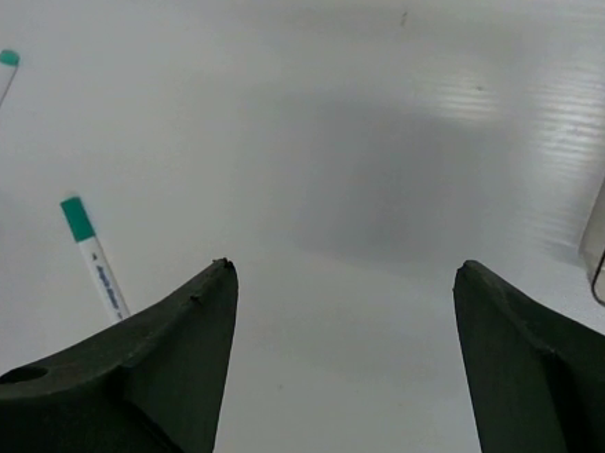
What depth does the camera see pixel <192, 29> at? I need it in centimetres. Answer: 33.4
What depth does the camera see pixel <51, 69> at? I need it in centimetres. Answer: 37.5
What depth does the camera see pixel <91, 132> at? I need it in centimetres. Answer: 37.6
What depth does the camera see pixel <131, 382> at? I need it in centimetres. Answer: 8.1
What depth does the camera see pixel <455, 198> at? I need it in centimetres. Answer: 30.2
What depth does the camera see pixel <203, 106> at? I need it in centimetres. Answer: 34.3
